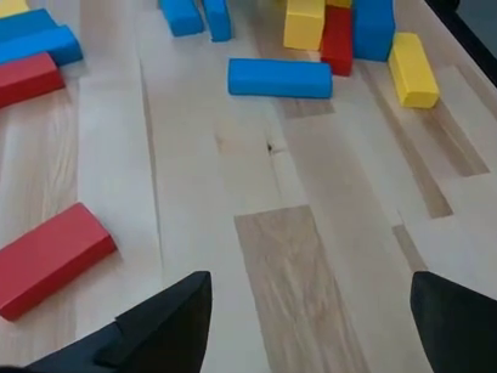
If some code reports x(the red block located at (24, 272)) < x(the blue block located at (276, 78)) for this photo, which way across the image, right or left, does its x-axis run? Right.
If the yellow block located at (408, 62) were picked up and set down right beside the red block located at (24, 272), would it have moved mostly away from the camera or toward the camera? Toward the camera.
If a person has spotted the red block located at (24, 272), is looking leftward in the picture the right advice for finding the blue block located at (276, 78)? No.
Applying a synthetic depth-of-field filter focused right near the lens, which would lose less detail, the yellow block located at (408, 62) or the red block located at (24, 272)? The red block.
Calling sorted(objects, key=lambda o: o.y) on pixel coordinates with y pointing down, which is last, the red block located at (24, 272) or the yellow block located at (408, 62)? The red block.
Going from the bottom of the image toward the top, which do you get to later: the blue block located at (276, 78) or the red block located at (24, 272)? The blue block.
